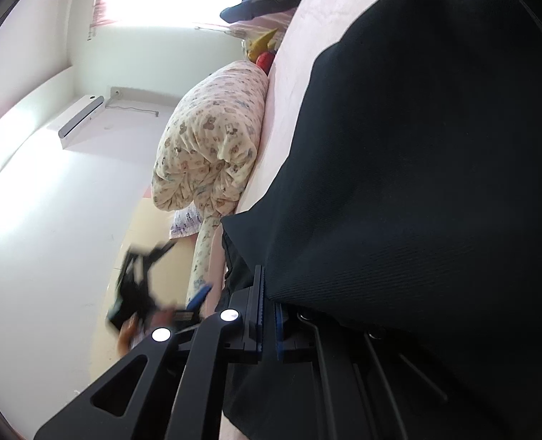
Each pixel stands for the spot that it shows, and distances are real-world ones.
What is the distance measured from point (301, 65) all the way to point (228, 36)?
6.574 ft

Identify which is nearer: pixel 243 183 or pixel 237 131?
pixel 237 131

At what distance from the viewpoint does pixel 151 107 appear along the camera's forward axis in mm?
2078

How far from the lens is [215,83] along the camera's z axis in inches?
26.11

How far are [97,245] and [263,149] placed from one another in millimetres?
1243

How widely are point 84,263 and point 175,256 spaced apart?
0.645 m

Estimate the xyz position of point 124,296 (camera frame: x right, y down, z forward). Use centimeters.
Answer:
(-20.3, 10.8, 24.5)

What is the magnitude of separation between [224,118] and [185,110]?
185mm

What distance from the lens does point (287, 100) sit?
0.420 m

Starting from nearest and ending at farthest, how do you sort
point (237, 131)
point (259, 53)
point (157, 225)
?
point (237, 131)
point (157, 225)
point (259, 53)

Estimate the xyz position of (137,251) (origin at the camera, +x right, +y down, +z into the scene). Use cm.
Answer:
(-19.1, 4.7, 27.4)

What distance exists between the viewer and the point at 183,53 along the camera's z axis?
170.6cm

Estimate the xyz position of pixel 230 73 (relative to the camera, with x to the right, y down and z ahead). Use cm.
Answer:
(-15.9, -57.8, 72.5)

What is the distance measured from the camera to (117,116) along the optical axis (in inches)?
71.38

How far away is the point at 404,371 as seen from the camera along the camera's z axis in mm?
48

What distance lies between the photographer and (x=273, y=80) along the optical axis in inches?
29.03

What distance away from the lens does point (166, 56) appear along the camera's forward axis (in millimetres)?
1708

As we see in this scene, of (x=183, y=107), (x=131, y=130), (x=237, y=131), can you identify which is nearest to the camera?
(x=237, y=131)

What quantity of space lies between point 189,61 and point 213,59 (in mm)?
265

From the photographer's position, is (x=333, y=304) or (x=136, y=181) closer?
(x=333, y=304)

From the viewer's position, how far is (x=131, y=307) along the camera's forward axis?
9.72 inches

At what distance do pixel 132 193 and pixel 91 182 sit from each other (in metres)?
0.423

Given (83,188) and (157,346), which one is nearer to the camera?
(157,346)
